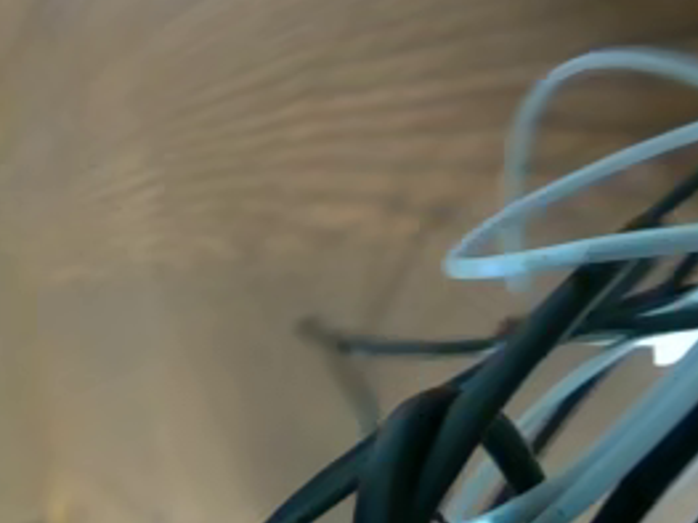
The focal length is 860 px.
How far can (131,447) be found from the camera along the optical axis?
2.242ft

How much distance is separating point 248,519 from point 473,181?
0.30 m

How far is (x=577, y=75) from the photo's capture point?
0.908 ft

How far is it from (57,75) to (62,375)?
0.29m

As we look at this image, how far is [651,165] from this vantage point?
0.26 meters

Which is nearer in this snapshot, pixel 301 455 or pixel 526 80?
pixel 526 80

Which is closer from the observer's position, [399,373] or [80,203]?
[399,373]

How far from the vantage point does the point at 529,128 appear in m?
0.30

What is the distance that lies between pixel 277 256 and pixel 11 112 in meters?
0.49

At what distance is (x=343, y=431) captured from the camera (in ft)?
1.38

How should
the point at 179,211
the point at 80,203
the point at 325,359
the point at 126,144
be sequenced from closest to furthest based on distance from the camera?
the point at 325,359, the point at 179,211, the point at 126,144, the point at 80,203

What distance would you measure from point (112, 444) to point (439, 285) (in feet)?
1.53

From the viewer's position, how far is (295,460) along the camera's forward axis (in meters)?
0.46

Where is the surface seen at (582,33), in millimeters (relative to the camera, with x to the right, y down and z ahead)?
(72, -71, 273)

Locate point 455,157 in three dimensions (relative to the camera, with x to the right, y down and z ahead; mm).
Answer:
(40, -39, 329)

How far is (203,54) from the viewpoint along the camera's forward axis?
48.6 cm

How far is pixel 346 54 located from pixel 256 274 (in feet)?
0.47

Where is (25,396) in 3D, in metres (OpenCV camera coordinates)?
(-0.345, 0.144, 0.900)

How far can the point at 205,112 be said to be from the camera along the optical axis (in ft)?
1.62

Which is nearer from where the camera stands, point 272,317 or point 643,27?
point 643,27

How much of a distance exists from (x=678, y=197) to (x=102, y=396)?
57.7cm

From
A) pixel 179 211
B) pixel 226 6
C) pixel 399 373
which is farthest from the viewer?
pixel 179 211

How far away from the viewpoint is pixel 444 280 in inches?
13.49
